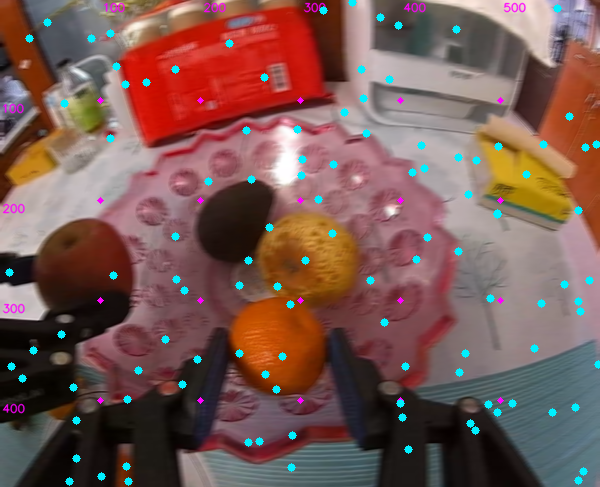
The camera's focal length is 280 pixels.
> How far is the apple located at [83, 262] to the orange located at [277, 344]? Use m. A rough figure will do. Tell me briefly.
About 0.11 m.
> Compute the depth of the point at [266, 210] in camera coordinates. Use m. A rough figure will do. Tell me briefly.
It's roughly 0.21 m from the lens.
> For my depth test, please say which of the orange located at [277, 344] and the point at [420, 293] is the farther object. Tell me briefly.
The point at [420, 293].
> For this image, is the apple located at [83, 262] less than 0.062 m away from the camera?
No
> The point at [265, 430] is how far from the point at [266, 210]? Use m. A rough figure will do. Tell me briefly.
0.15 m or so.
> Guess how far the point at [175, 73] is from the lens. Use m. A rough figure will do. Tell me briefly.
The point at [175, 73] sits about 0.30 m away.
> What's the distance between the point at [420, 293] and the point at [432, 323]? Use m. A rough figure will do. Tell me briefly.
That's roughly 0.03 m.
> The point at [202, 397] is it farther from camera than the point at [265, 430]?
No
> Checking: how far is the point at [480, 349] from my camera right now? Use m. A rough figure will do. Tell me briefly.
Looks like 0.18 m.
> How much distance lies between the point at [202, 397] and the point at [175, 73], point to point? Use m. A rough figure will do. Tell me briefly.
Looks like 0.38 m.
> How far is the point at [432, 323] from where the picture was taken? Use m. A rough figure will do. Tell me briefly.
0.14 m or so.
